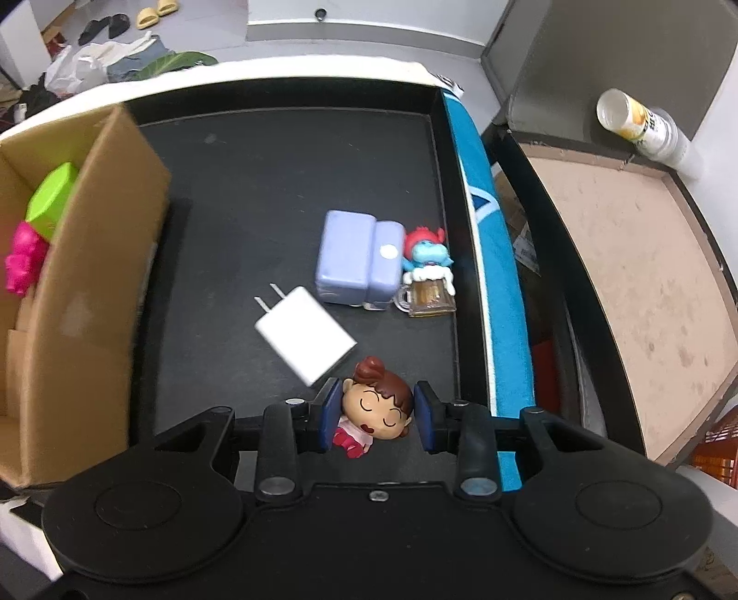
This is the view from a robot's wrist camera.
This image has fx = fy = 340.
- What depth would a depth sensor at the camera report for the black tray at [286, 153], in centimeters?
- Approximately 24.3 cm.
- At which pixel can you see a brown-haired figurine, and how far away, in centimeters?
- [376, 406], 13.0 cm
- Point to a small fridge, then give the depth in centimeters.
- No small fridge in view.
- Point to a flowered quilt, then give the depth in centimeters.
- No flowered quilt in this image.
